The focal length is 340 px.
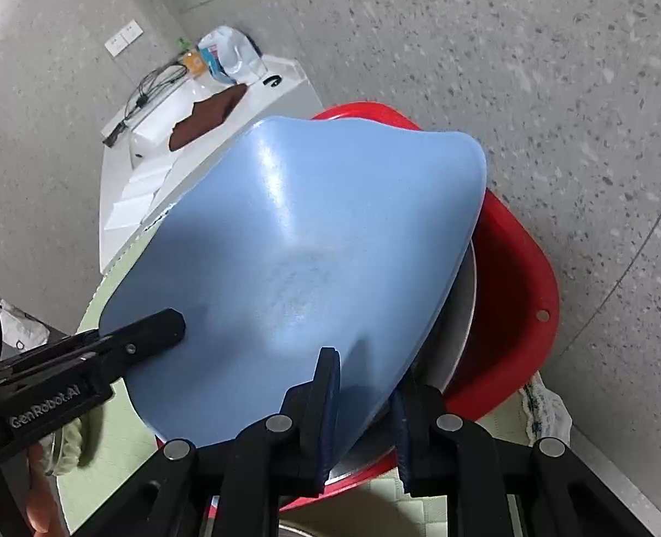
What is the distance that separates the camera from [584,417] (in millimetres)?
526

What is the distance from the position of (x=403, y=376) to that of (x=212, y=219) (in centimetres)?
16.3

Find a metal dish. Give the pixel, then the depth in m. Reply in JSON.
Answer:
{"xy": [463, 317], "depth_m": 0.102}

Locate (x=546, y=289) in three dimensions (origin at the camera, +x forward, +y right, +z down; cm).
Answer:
(9.6, 7.2, 0.7)

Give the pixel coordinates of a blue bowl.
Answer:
(312, 240)

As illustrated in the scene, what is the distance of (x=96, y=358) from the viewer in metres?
0.127

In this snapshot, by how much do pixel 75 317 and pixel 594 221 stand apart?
2.039 meters

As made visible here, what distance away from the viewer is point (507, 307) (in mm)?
105

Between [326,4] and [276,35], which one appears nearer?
[326,4]

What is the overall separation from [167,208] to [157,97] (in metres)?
0.794

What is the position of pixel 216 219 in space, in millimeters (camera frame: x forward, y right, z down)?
(209, -74, -31)

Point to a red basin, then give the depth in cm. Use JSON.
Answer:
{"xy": [521, 284], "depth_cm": 10.4}

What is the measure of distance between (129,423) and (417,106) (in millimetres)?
445

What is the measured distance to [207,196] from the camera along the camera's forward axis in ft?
0.701

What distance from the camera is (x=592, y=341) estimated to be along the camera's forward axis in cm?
34.8

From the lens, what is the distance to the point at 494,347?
0.326 feet

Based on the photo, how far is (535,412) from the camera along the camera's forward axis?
0.420 feet

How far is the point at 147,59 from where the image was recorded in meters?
1.035

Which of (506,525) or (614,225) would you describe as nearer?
(506,525)

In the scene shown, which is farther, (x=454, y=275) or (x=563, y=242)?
(x=563, y=242)
